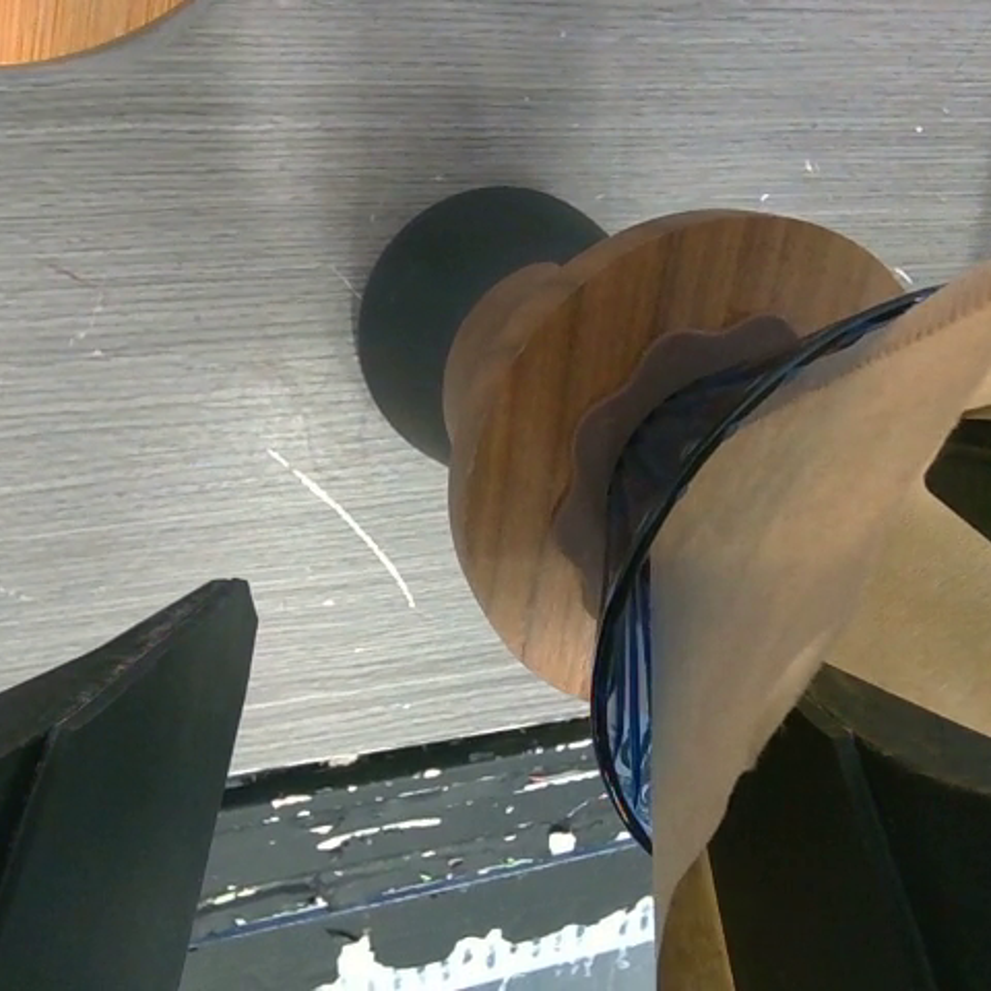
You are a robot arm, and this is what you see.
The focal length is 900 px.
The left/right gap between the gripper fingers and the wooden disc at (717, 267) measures 4.4cm right.
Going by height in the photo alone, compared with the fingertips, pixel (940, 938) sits lower.
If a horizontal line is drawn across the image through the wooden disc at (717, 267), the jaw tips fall below it.
